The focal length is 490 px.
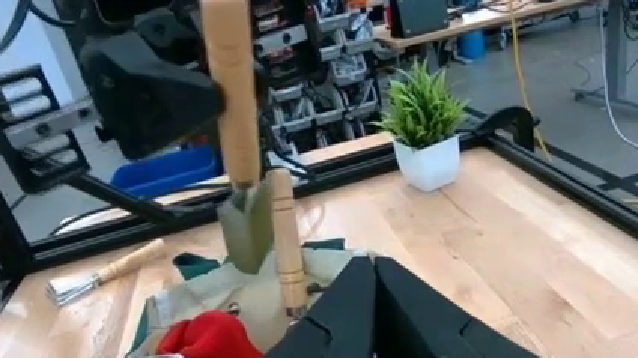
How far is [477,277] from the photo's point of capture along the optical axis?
484 mm

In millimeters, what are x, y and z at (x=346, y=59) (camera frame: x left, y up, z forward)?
(-134, 577, 2373)

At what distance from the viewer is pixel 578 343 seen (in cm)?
38.1

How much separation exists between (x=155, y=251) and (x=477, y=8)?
240.8 centimetres

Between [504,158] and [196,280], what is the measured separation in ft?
1.74

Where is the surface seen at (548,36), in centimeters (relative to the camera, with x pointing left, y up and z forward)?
(-230.4, 142.6, 489.3)

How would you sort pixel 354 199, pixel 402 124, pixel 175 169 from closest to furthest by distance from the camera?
1. pixel 402 124
2. pixel 354 199
3. pixel 175 169

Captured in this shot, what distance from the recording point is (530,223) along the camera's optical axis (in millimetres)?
550

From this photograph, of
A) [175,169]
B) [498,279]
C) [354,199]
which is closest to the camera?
[498,279]

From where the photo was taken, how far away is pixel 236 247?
30.0cm

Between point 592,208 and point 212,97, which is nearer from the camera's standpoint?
point 212,97

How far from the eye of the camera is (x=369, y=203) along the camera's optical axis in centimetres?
67.9

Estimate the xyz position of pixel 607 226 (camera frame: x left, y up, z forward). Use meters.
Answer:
(-0.306, -0.051, 0.512)

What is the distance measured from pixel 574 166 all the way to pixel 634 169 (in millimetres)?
261

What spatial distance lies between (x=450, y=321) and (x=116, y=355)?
506mm

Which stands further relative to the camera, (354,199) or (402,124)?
(354,199)

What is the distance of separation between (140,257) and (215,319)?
412 millimetres

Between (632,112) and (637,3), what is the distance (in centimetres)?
63.6

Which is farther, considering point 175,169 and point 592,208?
point 175,169

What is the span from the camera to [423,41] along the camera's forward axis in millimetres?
2250

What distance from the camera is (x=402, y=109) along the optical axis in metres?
0.64

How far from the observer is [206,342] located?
27.4 cm

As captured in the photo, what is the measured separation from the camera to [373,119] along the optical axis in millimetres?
2509
